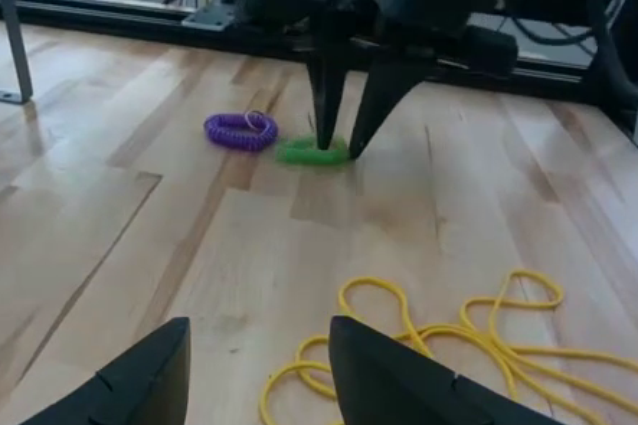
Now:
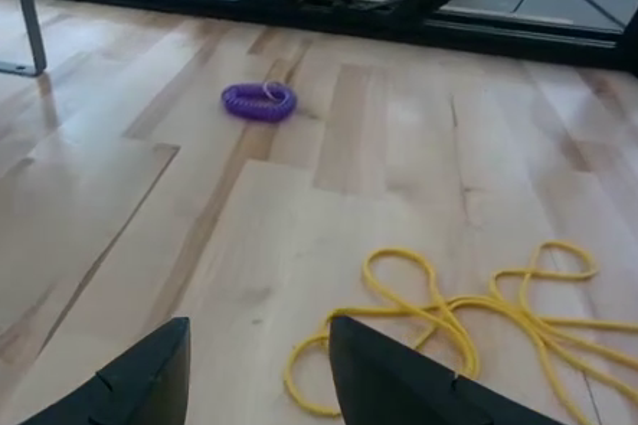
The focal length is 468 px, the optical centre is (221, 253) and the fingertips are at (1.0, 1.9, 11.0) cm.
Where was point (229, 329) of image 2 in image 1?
[207, 357]
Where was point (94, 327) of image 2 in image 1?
[74, 356]
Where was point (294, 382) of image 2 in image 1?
[269, 411]
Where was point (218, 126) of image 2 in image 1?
[200, 155]
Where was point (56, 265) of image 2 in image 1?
[38, 293]
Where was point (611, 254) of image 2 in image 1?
[576, 283]
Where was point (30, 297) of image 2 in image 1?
[11, 325]
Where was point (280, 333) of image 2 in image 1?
[256, 362]
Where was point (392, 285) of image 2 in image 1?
[366, 314]
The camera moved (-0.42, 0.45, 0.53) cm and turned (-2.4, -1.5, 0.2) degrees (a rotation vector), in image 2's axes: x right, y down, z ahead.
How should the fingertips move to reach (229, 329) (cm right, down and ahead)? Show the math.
In image 1: (207, 357)
Lens distortion: small
Without the rotation = (207, 357) rotated by (2.4, 1.5, -0.2) degrees = (220, 337)
Disparity in x = 220 - 229 = -9 px, too small to triangulate
Estimated depth ≈ 19.6 cm
Right of the camera = (x - centre x) * depth / focal length = (229 - 221) * 19.6 / 468 = 0.3 cm
Down from the camera = (y - centre y) * depth / focal length = (329 - 253) * 19.6 / 468 = 3.2 cm
From the fingertips = (right, down, depth) - fingertips = (0.3, 3.2, 19.6) - (1.0, 1.9, 11.0) = (-0.7, 1.3, 8.6) cm
Is that point where the fingertips would close? no
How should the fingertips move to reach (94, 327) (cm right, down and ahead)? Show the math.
In image 1: (74, 356)
Lens distortion: small
Without the rotation = (74, 356) rotated by (2.4, 1.5, -0.2) degrees = (89, 335)
Disparity in y = 335 - 327 = 8 px, too small to triangulate
Estimated depth ≈ 19.4 cm
Right of the camera = (x - centre x) * depth / focal length = (94 - 221) * 19.4 / 468 = -5.3 cm
Down from the camera = (y - centre y) * depth / focal length = (327 - 253) * 19.4 / 468 = 3.1 cm
From the fingertips = (right, down, depth) - fingertips = (-5.3, 3.1, 19.4) - (1.0, 1.9, 11.0) = (-6.3, 1.2, 8.4) cm
Is that point where the fingertips would close? no
